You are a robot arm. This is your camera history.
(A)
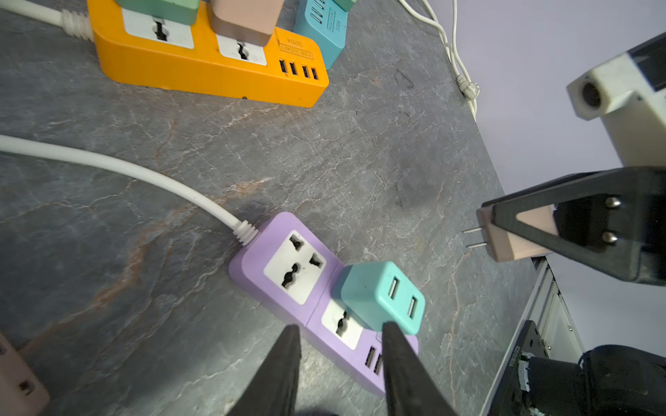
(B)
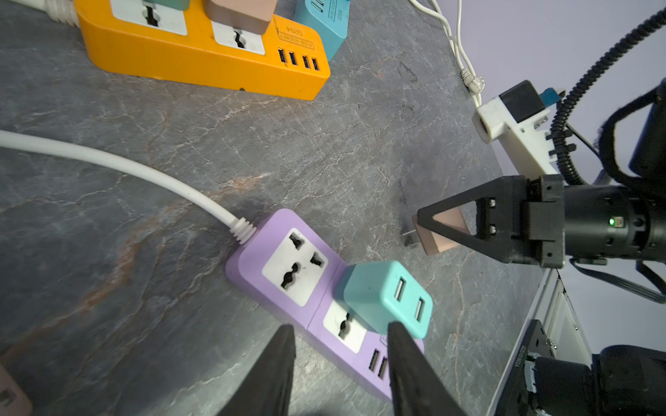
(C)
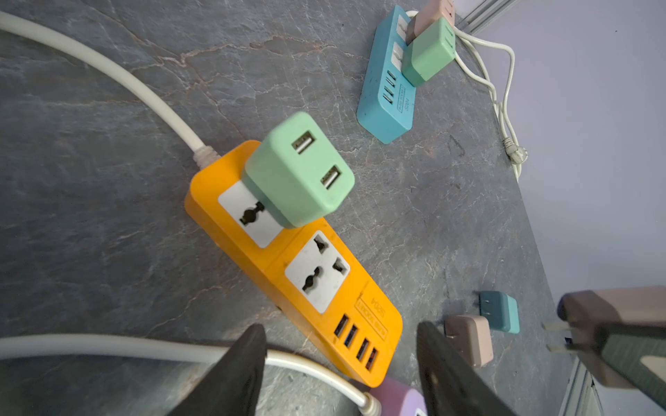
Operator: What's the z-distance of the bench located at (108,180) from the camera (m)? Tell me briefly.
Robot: About 0.12 m.
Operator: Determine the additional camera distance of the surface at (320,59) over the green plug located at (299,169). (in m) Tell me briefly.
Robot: By about 0.13 m.
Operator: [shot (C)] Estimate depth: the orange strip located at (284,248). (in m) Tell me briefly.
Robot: Close to 0.13 m.
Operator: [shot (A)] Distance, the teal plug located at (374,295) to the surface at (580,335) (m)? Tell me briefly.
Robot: That's roughly 0.71 m.
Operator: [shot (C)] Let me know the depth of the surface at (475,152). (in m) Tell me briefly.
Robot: It's about 0.39 m away.
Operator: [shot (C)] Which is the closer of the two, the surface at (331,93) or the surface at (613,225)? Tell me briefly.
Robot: The nearer one is the surface at (331,93).
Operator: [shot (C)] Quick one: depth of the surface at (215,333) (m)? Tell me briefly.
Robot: It's roughly 0.13 m from the lens.
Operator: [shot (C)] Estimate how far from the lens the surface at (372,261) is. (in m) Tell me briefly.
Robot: Roughly 0.21 m.
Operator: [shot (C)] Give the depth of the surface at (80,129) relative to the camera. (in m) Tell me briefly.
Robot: About 0.12 m.
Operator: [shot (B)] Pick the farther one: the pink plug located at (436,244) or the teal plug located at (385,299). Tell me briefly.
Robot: Probably the pink plug.
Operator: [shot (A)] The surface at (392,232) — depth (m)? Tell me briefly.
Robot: That's 0.26 m.
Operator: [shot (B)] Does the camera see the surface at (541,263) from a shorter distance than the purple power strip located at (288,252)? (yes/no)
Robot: No
